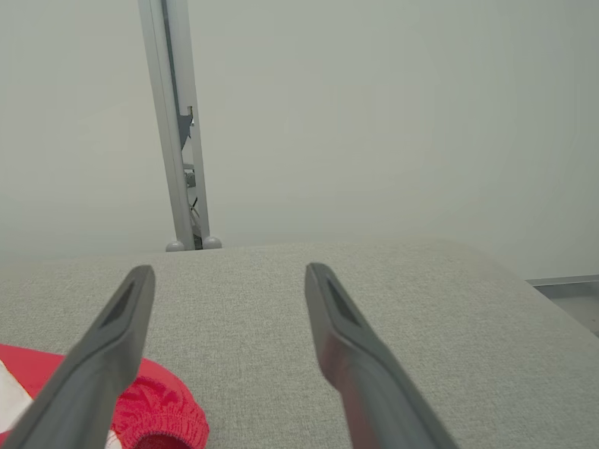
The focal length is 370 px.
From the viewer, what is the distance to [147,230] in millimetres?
716

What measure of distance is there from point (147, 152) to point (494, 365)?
0.597 m

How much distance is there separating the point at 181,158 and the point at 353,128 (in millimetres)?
319

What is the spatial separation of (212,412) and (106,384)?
192mm

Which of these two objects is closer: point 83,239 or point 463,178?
point 83,239

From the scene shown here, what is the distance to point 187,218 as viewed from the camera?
0.734 m

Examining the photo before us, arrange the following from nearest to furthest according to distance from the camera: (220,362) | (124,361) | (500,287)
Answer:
1. (124,361)
2. (220,362)
3. (500,287)

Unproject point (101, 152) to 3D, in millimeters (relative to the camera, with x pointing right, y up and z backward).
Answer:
(-358, 134, -634)

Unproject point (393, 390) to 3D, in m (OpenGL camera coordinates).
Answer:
(0.016, -0.029, -0.069)

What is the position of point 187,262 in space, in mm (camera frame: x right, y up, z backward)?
(-131, -45, -422)

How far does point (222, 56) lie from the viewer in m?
0.623

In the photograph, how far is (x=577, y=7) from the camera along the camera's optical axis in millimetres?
706

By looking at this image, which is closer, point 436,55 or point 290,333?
point 290,333

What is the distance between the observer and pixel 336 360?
8.1 cm

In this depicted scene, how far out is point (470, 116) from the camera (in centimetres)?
75.2

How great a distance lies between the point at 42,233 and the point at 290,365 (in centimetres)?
63.8

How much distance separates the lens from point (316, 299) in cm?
9.4

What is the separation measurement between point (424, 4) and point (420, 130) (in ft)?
0.659

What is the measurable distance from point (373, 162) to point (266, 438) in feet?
1.985

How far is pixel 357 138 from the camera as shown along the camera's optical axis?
72.8 centimetres

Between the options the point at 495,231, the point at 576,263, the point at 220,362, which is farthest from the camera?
the point at 576,263

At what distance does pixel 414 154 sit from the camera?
0.763 m

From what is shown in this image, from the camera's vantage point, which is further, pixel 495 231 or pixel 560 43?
pixel 495 231
